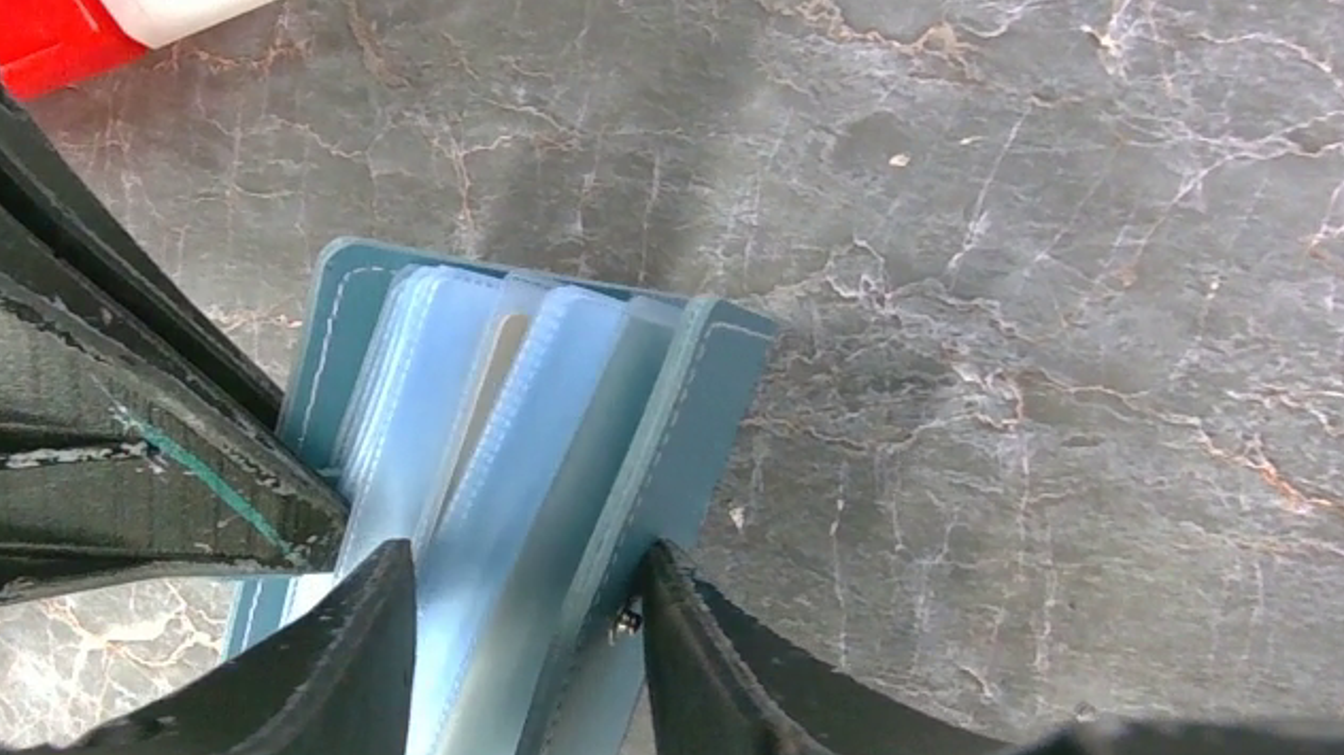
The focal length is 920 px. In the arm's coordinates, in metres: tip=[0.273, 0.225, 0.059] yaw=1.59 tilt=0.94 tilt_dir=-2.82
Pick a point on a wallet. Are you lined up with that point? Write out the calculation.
Wallet: pixel (515, 407)
Where the gripper would land if lowered vertically: (530, 557)
Error right in the picture ≈ 0.002 m
Error up in the picture ≈ 0.024 m
Picture right, in the arm's axes = (cos(yaw), sin(yaw)) = (cos(1.59), sin(1.59)) = (-0.019, 1.000)
Picture up, in the arm's axes = (-sin(yaw), cos(yaw)) = (-1.000, -0.019)
Move = error right × picture right + error up × picture up = 0.002 × (-0.019, 1.000) + 0.024 × (-1.000, -0.019) = (-0.024, 0.002) m
Goal = tip + move = (0.273, 0.225) + (-0.024, 0.002) = (0.249, 0.227) m
Distance to move = √((-0.024)² + 0.002²) = 0.024 m
Lined up (within 0.02 m)? 0.024 ≥ 0.02, so no
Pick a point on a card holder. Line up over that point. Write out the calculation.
Card holder: pixel (634, 505)
Where the gripper would land if lowered vertically: (530, 557)
Error right in the picture ≈ 0.020 m
Error up in the picture ≈ 0.010 m
Picture right, in the arm's axes = (cos(yaw), sin(yaw)) = (cos(1.59), sin(1.59)) = (-0.019, 1.000)
Picture up, in the arm's axes = (-sin(yaw), cos(yaw)) = (-1.000, -0.019)
Move = error right × picture right + error up × picture up = 0.020 × (-0.019, 1.000) + 0.010 × (-1.000, -0.019) = (-0.010, 0.020) m
Goal = tip + move = (0.273, 0.225) + (-0.010, 0.020) = (0.263, 0.245) m
Distance to move = √((-0.010)² + 0.020²) = 0.022 m
Lined up before the move (within 0.02 m)? 0.022 ≥ 0.02, so no
